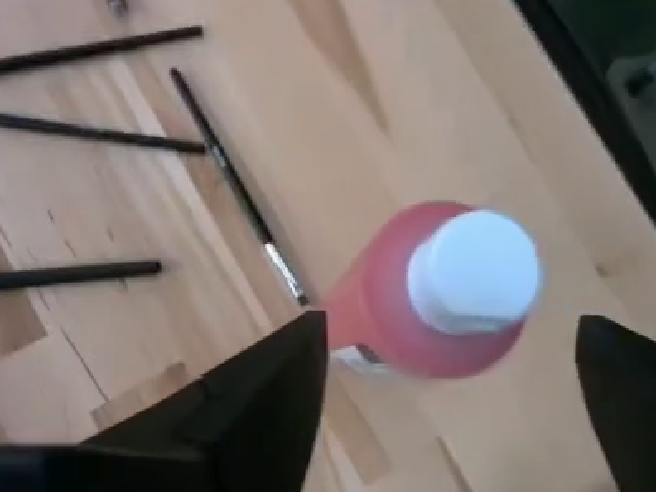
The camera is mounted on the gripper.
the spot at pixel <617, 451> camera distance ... 83mm
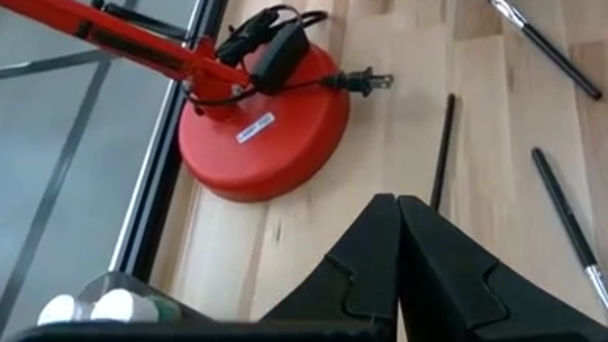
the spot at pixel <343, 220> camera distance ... 359mm
